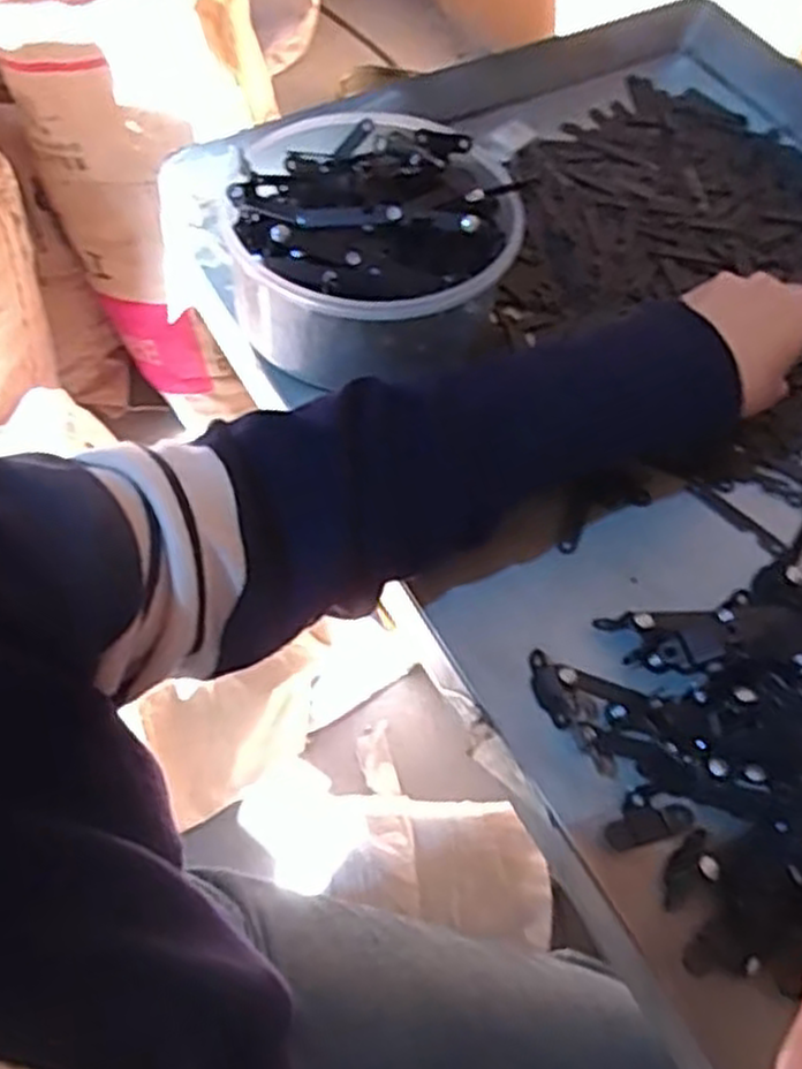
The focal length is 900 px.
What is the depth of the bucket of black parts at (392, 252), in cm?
47.2
